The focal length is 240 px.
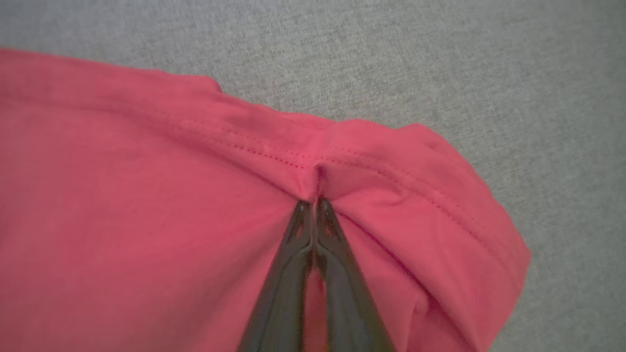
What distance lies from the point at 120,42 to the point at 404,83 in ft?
0.434

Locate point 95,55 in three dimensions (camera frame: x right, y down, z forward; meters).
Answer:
(-0.099, -0.060, 0.103)

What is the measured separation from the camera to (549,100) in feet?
0.378

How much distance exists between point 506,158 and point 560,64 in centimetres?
6.5

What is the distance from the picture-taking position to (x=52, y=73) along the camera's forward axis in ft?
0.325

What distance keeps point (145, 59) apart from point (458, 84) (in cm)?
14.6

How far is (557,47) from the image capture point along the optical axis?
0.396 feet

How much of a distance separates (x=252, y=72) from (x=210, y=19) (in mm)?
33

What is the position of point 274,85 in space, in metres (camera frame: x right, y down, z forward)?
(-0.018, -0.046, 0.108)

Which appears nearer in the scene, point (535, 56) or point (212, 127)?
point (212, 127)

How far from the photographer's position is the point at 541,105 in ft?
0.377

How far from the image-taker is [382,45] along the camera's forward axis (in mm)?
113

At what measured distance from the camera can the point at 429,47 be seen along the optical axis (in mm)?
115

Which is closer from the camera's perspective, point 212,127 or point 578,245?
point 212,127

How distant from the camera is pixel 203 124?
97 mm

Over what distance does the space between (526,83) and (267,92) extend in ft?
0.423

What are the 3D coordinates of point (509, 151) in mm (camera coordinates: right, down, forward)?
(95, -17, 113)

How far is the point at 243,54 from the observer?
107mm

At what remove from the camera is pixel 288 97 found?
0.108 m

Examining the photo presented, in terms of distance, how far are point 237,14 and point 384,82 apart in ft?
0.246
